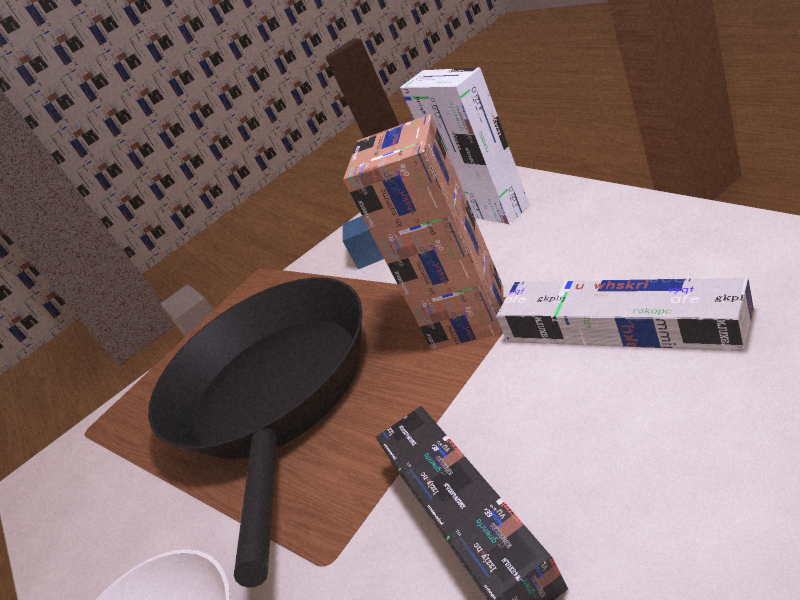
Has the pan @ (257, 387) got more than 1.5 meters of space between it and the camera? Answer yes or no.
no

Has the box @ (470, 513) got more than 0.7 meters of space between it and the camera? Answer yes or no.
no

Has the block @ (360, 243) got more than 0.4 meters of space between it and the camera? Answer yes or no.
yes

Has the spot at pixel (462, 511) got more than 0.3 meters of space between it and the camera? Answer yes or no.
yes

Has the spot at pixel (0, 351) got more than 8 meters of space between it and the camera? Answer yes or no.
no

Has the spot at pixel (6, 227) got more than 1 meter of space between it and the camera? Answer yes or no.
yes

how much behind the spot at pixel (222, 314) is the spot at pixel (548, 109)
2.257 meters farther.

